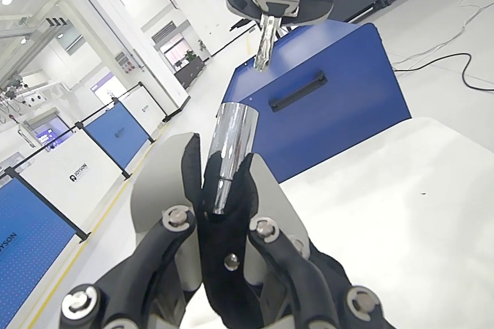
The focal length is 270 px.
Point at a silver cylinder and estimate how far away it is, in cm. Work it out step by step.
Location: (233, 137)
Endpoints: (214, 212), (241, 103)
Apparent span = sqrt((241 - 214)^2 + (212 - 103)^2) = 112 px
Physical span: about 5.1 cm
Distance from the camera = focal length * physical span / apparent span = 270 * 5.1 / 112 = 12.3 cm
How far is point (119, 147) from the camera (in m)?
4.94
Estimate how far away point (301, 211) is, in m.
0.56
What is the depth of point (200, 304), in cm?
46.1
